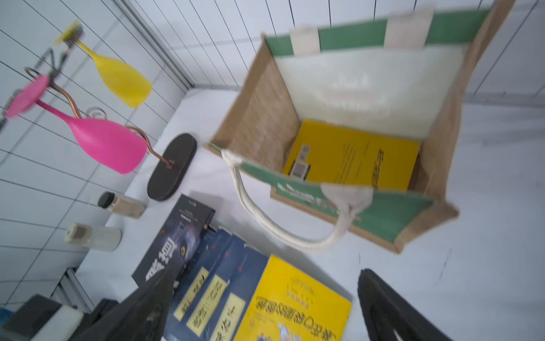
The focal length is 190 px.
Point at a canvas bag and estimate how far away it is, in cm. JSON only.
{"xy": [271, 129], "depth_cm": 33.9}
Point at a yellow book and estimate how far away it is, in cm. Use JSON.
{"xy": [335, 154], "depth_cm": 36.5}
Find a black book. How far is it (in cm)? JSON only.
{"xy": [173, 247], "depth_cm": 42.9}
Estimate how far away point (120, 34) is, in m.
0.597
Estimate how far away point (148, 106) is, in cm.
71.0
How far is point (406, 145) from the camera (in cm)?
32.3
